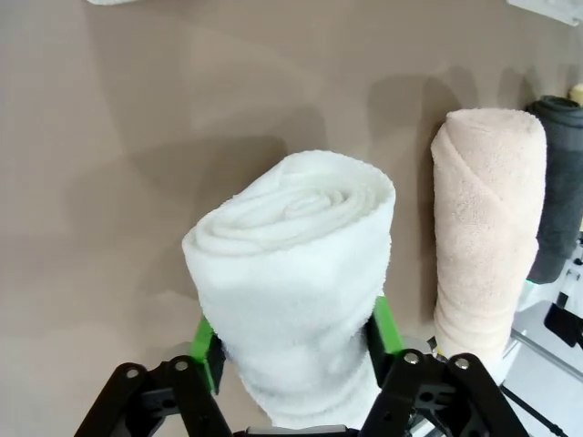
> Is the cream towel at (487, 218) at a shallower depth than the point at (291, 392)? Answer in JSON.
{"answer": false}
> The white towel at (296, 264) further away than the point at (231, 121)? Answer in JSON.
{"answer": false}
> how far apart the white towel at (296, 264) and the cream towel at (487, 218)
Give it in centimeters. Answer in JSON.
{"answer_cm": 14.1}
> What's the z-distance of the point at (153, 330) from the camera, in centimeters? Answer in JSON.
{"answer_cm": 15.3}
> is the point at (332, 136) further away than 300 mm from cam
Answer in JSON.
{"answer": false}
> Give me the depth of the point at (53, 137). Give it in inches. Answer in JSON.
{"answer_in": 4.1}
